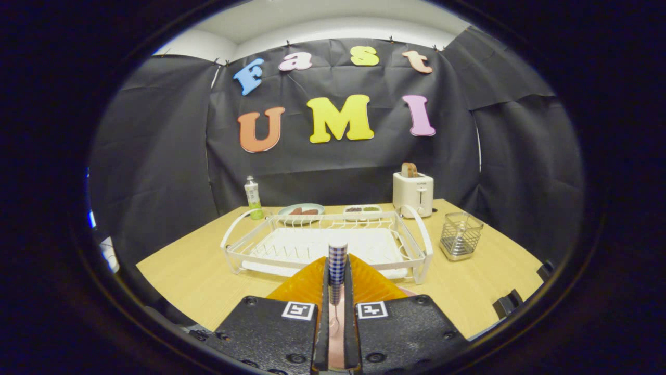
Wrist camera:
Of the white toaster at <413, 194> and the point at <316, 67>, which has the smaller depth?
[A] the point at <316, 67>
[B] the white toaster at <413, 194>
[B] the white toaster at <413, 194>
Of the point at <409, 161> and the green-labelled bottle at <253, 198>, which has the smaller depth?
[A] the green-labelled bottle at <253, 198>
[B] the point at <409, 161>
[A] the green-labelled bottle at <253, 198>
Of the point at <466, 146> and the point at <216, 238>, which has the smaller depth?
[A] the point at <216, 238>
[B] the point at <466, 146>
[A] the point at <216, 238>
I want to know how far the point at <294, 128> is from the camera.
[A] 82.6 cm
[B] 41.6 cm
[A] 82.6 cm
Compute the depth of the point at <453, 190> in camera coordinates.
[A] 83.9 cm
[B] 165.6 cm
[C] 117.9 cm
[A] 83.9 cm
Say the depth of the point at <353, 99>.
[A] 54.5 cm
[B] 80.1 cm
[C] 37.1 cm
[D] 117.8 cm
[B] 80.1 cm
